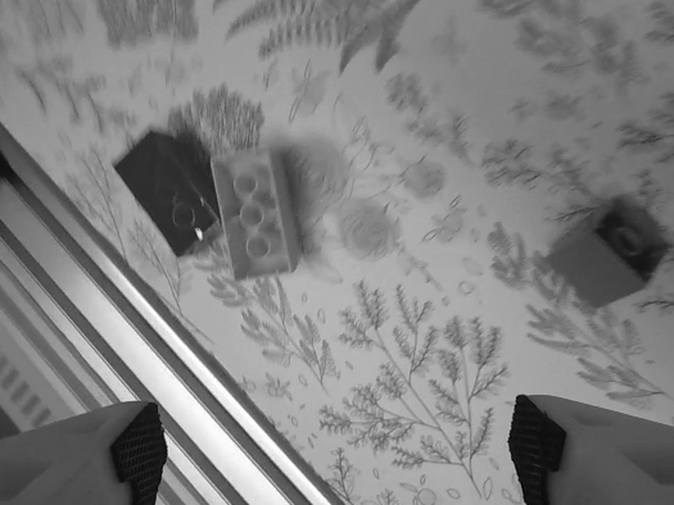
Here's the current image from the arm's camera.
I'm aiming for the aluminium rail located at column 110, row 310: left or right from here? left
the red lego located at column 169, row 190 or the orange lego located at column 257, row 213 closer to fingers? orange lego
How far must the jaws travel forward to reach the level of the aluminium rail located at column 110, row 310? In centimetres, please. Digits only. 18.0
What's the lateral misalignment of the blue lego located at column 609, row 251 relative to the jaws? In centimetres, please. 11.2 right
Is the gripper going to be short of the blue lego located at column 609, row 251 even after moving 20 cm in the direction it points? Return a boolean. False
